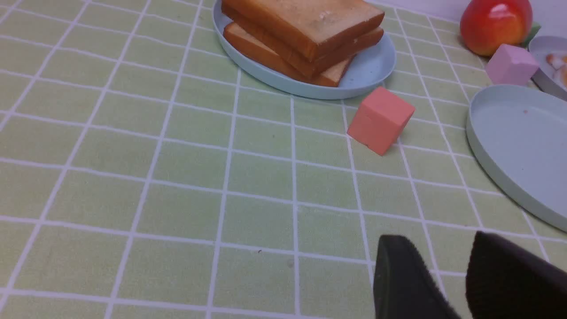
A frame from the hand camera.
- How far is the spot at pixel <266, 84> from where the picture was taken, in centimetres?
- 36.5cm
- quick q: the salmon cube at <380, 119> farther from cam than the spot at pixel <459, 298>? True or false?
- true
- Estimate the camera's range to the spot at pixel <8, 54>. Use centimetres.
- 31.1cm
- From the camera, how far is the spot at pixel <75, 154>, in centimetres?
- 26.2cm
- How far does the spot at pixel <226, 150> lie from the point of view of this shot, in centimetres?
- 30.0cm
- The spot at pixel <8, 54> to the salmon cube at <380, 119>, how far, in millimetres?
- 296mm
